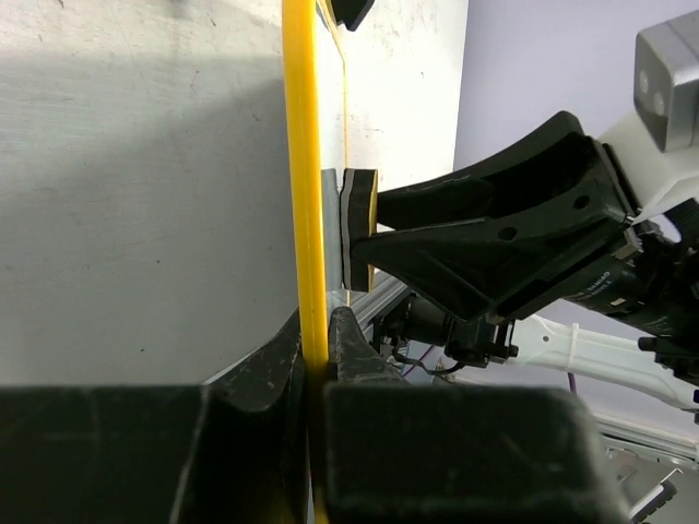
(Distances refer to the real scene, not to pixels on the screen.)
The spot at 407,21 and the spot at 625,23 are 406 millimeters apart.
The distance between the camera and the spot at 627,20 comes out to 633 millimeters.
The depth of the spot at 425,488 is 29 millimeters.
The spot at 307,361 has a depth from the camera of 96 millimeters.
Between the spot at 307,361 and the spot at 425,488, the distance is 69 millimeters.
